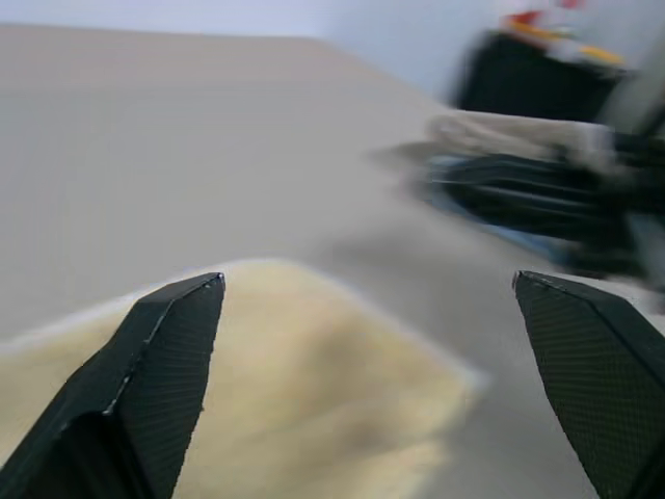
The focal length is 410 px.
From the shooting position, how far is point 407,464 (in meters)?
0.18

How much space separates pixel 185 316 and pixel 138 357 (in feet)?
0.06

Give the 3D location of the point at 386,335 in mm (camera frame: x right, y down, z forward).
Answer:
(30, 48, 236)

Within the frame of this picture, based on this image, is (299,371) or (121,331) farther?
(299,371)

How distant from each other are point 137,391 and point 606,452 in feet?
0.25

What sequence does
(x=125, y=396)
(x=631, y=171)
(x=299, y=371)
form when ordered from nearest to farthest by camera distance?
(x=125, y=396) → (x=631, y=171) → (x=299, y=371)

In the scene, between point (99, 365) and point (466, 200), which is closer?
point (99, 365)

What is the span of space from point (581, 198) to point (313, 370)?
0.467 ft

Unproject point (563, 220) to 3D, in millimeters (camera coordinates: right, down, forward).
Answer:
(95, -13, 168)

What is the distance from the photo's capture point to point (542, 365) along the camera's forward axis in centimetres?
9.0

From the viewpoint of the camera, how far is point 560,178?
16.7 centimetres

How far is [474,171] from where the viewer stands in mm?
171

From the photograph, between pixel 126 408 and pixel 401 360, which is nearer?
pixel 126 408

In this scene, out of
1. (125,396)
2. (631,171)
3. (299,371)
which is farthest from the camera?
(299,371)

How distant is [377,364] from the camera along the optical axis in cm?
21.7

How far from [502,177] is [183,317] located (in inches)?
5.51

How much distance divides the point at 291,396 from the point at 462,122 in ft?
1.14

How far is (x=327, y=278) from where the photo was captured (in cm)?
26.3

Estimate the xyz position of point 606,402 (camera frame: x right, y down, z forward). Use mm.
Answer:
(46, 26, 68)

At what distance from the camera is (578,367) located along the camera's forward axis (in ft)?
0.25

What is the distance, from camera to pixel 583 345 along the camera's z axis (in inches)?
2.95

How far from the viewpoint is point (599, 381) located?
7.0 centimetres
